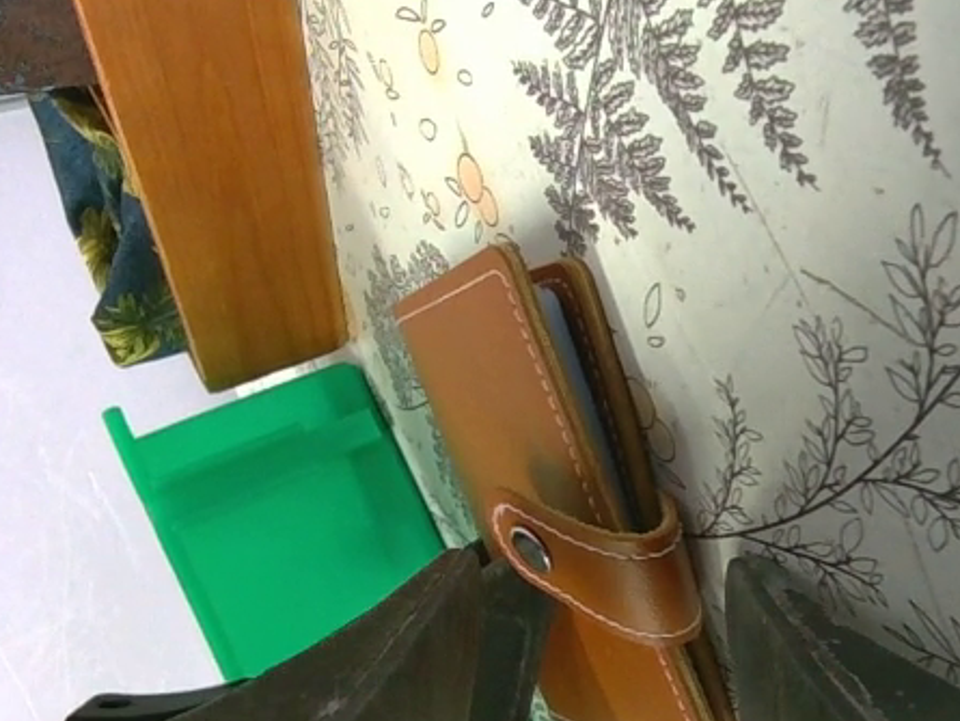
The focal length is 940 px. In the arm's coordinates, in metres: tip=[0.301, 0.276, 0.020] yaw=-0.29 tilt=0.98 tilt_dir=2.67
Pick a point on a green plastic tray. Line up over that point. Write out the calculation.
Green plastic tray: pixel (275, 488)
Going straight down, the gripper lands at: (633, 562)
Error right in the picture ≈ -0.156 m
Error up in the picture ≈ -0.088 m, after correcting for the viewing angle (in raw pixels, the point is above the landing spot)
Picture right, in the arm's axes = (cos(yaw), sin(yaw)) = (cos(-0.29), sin(-0.29)) = (0.958, -0.286)
Picture up, in the arm's axes = (-sin(yaw), cos(yaw)) = (0.286, 0.958)
Move = error right × picture right + error up × picture up = -0.156 × (0.958, -0.286) + (-0.088) × (0.286, 0.958) = (-0.175, -0.040) m
Target = tip + move = (0.301, 0.276) + (-0.175, -0.040) = (0.126, 0.236) m
Distance to move = √((-0.175)² + (-0.040)²) = 0.180 m
Lined up before moving (within 0.02 m)? 0.180 ≥ 0.02, so no
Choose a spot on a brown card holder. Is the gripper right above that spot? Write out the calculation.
Brown card holder: pixel (572, 510)
Going straight down, the gripper lands at: (633, 562)
Error right in the picture ≈ -0.016 m
Error up in the picture ≈ 0.001 m
Picture right, in the arm's axes = (cos(yaw), sin(yaw)) = (cos(-0.29), sin(-0.29)) = (0.958, -0.286)
Picture up, in the arm's axes = (-sin(yaw), cos(yaw)) = (0.286, 0.958)
Move = error right × picture right + error up × picture up = -0.016 × (0.958, -0.286) + 0.001 × (0.286, 0.958) = (-0.015, 0.006) m
Target = tip + move = (0.301, 0.276) + (-0.015, 0.006) = (0.286, 0.282) m
Distance to move = √((-0.015)² + 0.006²) = 0.016 m
Lined up (within 0.02 m)? 0.016 < 0.02, so yes
